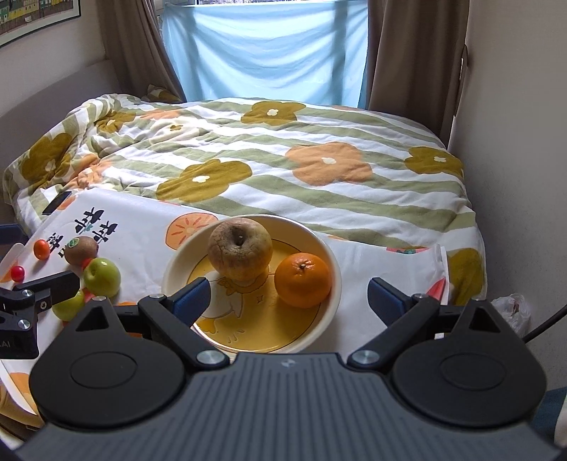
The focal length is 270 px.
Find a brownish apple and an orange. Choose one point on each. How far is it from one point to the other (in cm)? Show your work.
Brownish apple: at (239, 250), depth: about 26.9 cm
Orange: at (302, 277), depth: about 25.4 cm
Difference across the image: about 6.8 cm
Depth difference = 26.9 - 25.4 = 1.5 cm
Distance = sqrt(difference across the image^2 + depth difference^2) = sqrt(6.8^2 + 1.5^2) = 7.0 cm
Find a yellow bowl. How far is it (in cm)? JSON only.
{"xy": [248, 319], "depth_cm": 26.9}
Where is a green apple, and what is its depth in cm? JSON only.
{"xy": [101, 276], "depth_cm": 26.1}
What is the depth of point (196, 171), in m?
0.818
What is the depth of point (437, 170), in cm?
77.0
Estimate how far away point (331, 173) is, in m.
0.790
